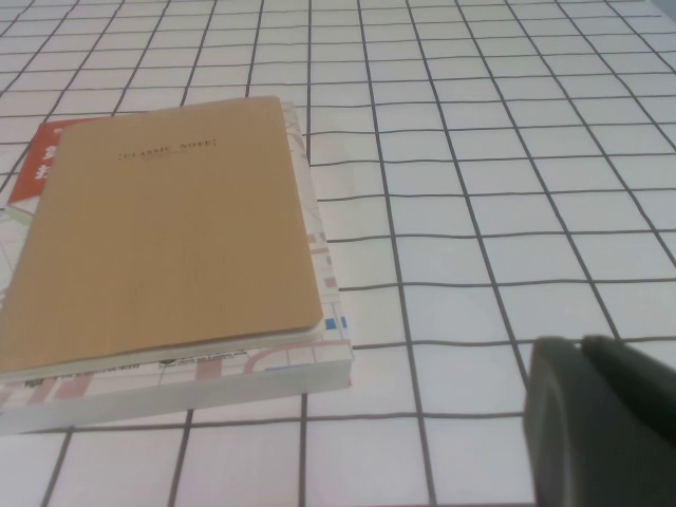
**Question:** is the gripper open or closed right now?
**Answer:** can't tell from this view

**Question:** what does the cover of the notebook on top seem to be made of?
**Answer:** it looks like plain brown kraft paper or thin card.

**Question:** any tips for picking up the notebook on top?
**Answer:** grip it by the spine side so the pages don't flop open, and leave the book under it in place.

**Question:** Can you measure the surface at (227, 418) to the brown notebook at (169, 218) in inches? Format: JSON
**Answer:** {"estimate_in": 4.5}

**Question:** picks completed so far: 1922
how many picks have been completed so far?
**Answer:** 1922 picks

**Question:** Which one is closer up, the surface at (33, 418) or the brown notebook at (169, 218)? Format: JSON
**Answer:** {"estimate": "surface at (33, 418)"}

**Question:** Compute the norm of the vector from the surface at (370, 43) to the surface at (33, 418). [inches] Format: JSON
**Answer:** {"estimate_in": 16.6}

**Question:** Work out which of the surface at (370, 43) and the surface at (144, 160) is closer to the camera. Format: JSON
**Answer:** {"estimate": "surface at (144, 160)"}

